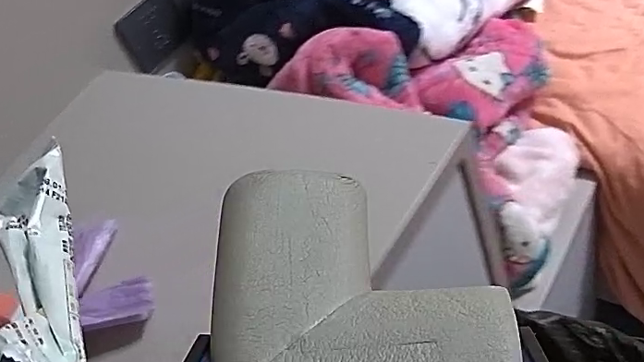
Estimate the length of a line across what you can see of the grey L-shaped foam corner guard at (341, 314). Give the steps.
Actual size ≈ 5.7 cm
Edge pixels: (212, 314), (514, 314)
Size in pixels = 514 − 212 = 302 px
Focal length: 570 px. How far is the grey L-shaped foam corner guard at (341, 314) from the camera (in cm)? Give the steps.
Depth = focal length × actual size / size in pixels = 570 × 5.7 / 302 = 10.8 cm
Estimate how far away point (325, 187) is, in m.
0.123
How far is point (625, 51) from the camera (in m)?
0.777
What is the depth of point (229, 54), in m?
0.630
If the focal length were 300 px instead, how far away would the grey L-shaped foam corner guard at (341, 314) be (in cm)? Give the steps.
Depth = focal length × actual size / size in pixels = 300 × 5.7 / 302 = 5.7 cm
